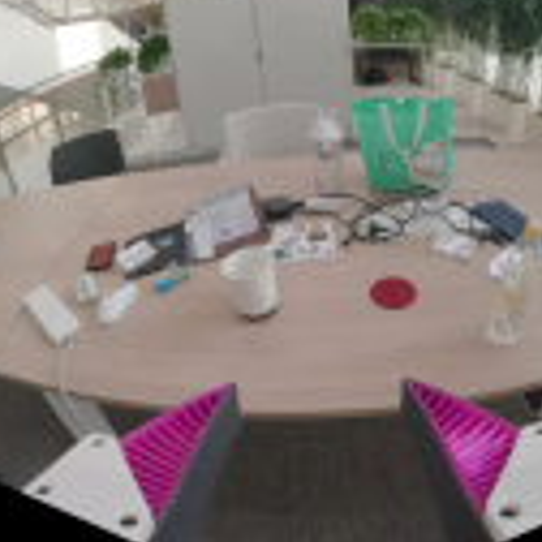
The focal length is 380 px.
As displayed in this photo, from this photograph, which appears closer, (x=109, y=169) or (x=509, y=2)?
(x=109, y=169)

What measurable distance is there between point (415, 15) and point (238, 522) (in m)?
3.601

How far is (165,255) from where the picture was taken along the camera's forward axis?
89.0 centimetres

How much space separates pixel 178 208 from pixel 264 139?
48.8 centimetres

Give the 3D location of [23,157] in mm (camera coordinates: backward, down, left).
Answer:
(-3546, -1240, 2969)

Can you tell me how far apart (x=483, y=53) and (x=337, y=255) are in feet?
13.806

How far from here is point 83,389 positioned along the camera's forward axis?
60.6cm

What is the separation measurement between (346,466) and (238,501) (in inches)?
14.49

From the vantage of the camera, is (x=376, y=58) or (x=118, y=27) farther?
(x=118, y=27)

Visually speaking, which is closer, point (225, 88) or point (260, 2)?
point (260, 2)

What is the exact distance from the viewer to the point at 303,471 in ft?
3.622

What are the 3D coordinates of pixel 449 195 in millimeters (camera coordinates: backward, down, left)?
(-947, -206, -492)

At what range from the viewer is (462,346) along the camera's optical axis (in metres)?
0.557

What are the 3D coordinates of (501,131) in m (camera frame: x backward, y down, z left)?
(-3.143, -1.419, -2.333)

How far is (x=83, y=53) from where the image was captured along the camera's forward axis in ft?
14.196

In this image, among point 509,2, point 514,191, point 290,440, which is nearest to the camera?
point 514,191

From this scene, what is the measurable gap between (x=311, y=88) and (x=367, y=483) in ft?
9.746

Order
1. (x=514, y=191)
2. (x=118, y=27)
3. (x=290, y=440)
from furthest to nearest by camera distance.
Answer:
(x=118, y=27) → (x=290, y=440) → (x=514, y=191)

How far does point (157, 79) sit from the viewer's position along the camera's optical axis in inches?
119.70

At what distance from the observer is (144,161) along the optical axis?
147.30 inches

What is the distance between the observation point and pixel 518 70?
2.875m

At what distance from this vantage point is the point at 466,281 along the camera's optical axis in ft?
2.211

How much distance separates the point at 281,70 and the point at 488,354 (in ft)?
9.873
